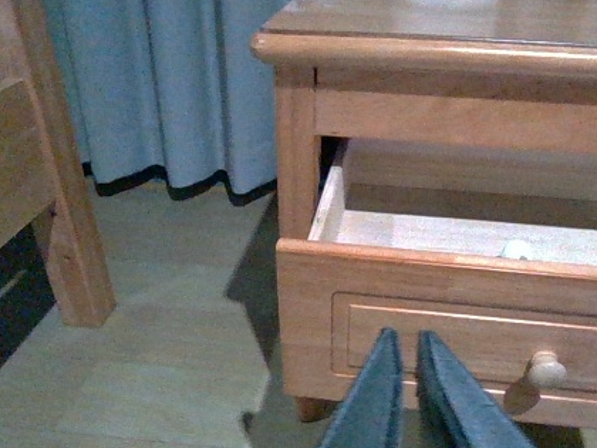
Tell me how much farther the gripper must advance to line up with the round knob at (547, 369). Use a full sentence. The forward offset of the round knob at (547, 369) from the gripper's fingertips along the gripper's pointing direction is 20.5 centimeters.
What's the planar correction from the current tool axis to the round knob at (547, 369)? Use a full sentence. In the gripper frame, pointing the fingers straight at the round knob at (547, 369) calls for a shift of 12.3 centimeters to the right and 20.1 centimeters down.
